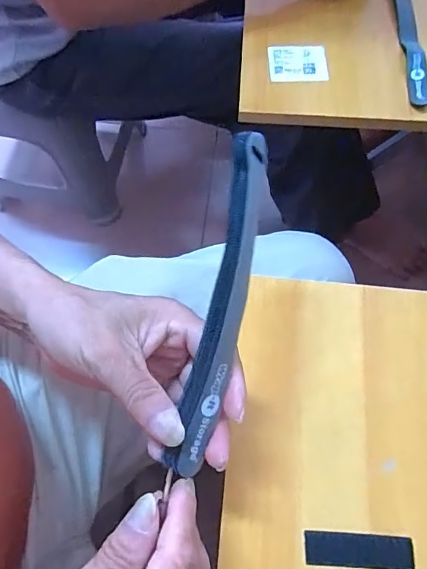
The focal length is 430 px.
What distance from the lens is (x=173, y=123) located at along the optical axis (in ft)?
3.33

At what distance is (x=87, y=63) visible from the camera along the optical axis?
0.54 m

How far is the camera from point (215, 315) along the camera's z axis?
0.790ft

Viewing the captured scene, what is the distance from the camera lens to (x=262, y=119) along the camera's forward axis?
17.16 inches

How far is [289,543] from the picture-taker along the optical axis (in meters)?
0.28

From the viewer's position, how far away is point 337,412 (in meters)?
0.31

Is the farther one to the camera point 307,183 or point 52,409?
point 307,183

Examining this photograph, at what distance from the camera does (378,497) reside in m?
0.29

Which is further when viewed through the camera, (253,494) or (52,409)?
(52,409)

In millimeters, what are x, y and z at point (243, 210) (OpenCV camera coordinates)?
(17, -42, 242)

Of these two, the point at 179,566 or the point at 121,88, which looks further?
the point at 121,88

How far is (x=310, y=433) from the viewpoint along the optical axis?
30.6cm

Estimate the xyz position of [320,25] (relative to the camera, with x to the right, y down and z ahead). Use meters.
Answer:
(0.122, -0.296, 0.487)

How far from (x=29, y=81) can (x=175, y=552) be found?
570 millimetres

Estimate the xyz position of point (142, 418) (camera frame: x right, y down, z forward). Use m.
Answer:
(-0.038, 0.073, 0.233)

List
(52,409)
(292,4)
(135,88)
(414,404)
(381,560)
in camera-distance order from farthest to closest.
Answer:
(135,88)
(292,4)
(52,409)
(414,404)
(381,560)

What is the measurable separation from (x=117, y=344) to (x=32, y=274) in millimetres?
82

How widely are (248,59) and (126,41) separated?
15.5 centimetres

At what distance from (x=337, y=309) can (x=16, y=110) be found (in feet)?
1.85

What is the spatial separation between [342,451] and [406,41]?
17.07 inches

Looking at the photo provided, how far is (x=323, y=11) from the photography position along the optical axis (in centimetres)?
49.4

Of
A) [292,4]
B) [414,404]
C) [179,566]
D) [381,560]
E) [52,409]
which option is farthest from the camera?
[292,4]

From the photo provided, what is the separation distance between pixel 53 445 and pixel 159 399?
0.577 feet
